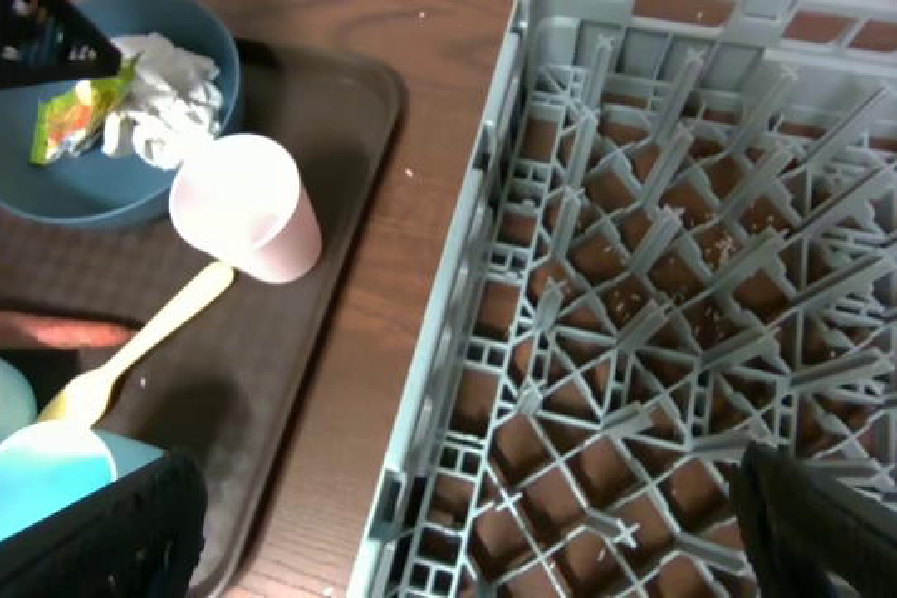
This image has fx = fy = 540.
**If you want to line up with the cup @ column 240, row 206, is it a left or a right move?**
Left, judging by the image.

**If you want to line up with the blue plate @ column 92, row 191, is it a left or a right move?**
Left, judging by the image.

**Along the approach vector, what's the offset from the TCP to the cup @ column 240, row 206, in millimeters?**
That'd be 263mm.

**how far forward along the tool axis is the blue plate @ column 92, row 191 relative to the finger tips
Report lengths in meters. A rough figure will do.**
0.34m or so.

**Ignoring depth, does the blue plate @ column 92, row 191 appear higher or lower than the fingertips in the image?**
In the image, the blue plate @ column 92, row 191 appears higher than the fingertips.

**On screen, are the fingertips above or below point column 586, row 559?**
The fingertips appear above point column 586, row 559 in the image.

